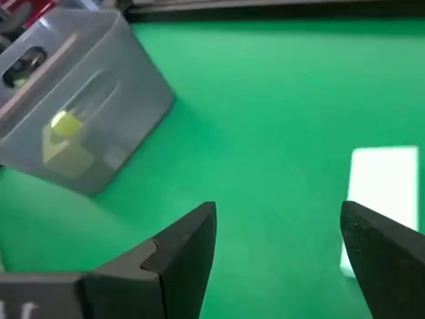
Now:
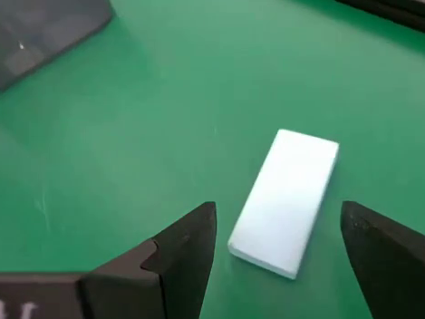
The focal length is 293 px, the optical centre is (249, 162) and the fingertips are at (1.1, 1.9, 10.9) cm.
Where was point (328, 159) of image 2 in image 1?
[410, 163]
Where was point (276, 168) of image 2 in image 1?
[364, 186]
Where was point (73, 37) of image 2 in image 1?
[148, 126]
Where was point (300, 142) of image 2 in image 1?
[378, 155]
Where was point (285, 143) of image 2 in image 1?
[364, 160]
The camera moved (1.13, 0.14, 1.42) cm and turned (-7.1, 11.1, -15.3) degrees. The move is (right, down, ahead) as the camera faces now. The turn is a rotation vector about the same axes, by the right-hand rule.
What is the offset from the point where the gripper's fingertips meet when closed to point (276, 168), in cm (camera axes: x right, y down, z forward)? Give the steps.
Same point in image 1: (364, 186)
Lens distortion: small
Without the rotation = (364, 186) rotated by (7.1, -11.1, 15.3) degrees = (297, 170)
Parallax in x = 297 - 276 = 21 px
Pixels from centre = 297 - 249 = 48 px
Depth = (focal length × move right - pixels from centre × move ahead) / parallax = (293 × 1.13 - 48 × 1.42) / 21 = (331.09 - 68.16) / 21 = 262.93 / 21 = 12.5 cm
Right of the camera = (x - centre x) × depth / focal length = (276 - 249) × 12.5 / 293 = 1.2 cm
Down from the camera = (y - centre y) × depth / focal length = (168 - 162) × 12.5 / 293 = 0.3 cm
From the fingertips = (right, down, depth) - fingertips = (1.2, 0.3, 12.5) - (1.1, 1.9, 10.9) = (0.1, -1.6, 1.6) cm
Between the fingers? no
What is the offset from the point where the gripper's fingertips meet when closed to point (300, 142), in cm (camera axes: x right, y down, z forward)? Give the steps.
Same point in image 1: (378, 155)
Lens distortion: small
Without the rotation = (378, 155) rotated by (7.1, -11.1, 15.3) degrees = (318, 145)
Parallax in x = 318 - 300 = 18 px
Pixels from centre = 318 - 249 = 69 px
Depth = (focal length × move right - pixels from centre × move ahead) / parallax = (293 × 1.13 - 69 × 1.42) / 18 = (331.09 - 97.98) / 18 = 233.11 / 18 = 13.0 cm
Right of the camera = (x - centre x) × depth / focal length = (300 - 249) × 13.0 / 293 = 2.3 cm
Down from the camera = (y - centre y) × depth / focal length = (142 - 162) × 13.0 / 293 = -0.9 cm
From the fingertips = (right, down, depth) - fingertips = (2.3, -0.9, 13.0) - (1.1, 1.9, 10.9) = (1.2, -2.8, 2.1) cm
Between the fingers? no
